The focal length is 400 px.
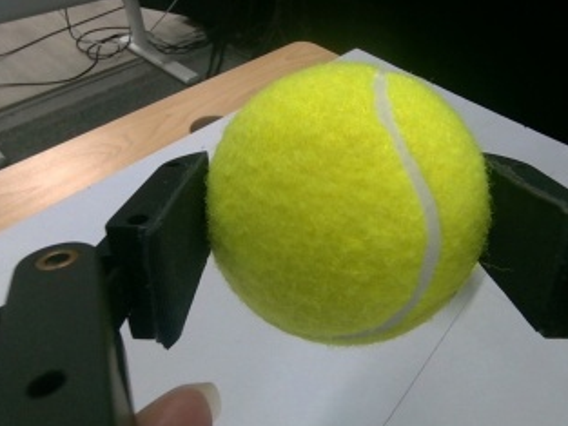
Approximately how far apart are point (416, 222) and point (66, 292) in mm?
64

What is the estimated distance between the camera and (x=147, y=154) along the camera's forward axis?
0.420 metres

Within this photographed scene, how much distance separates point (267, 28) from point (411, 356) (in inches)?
58.94

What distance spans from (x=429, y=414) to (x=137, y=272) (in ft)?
0.724

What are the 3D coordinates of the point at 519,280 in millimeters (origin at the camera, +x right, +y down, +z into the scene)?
(54, 15, 86)

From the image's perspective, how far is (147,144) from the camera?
1.420 feet

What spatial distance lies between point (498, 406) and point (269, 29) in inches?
59.78

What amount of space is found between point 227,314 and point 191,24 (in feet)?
7.263

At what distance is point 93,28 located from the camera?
6.835 ft

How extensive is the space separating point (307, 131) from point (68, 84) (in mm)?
1949

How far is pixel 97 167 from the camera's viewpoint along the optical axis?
406 mm

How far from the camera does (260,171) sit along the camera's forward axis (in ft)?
0.276

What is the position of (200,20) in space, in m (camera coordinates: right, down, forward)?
(-0.394, -0.917, 1.908)

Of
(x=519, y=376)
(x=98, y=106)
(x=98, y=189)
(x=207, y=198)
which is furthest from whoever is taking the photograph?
(x=98, y=106)

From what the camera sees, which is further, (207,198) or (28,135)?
(28,135)

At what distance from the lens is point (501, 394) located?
239mm

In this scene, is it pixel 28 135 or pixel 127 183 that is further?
pixel 28 135

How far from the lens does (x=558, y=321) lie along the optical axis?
0.078 meters

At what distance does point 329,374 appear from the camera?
0.810 feet

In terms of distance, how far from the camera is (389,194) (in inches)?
3.02

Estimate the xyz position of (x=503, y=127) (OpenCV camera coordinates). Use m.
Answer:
(0.256, -0.100, 0.439)

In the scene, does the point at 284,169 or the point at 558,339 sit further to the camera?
the point at 558,339

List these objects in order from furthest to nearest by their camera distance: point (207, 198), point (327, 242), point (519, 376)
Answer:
point (519, 376) > point (207, 198) > point (327, 242)
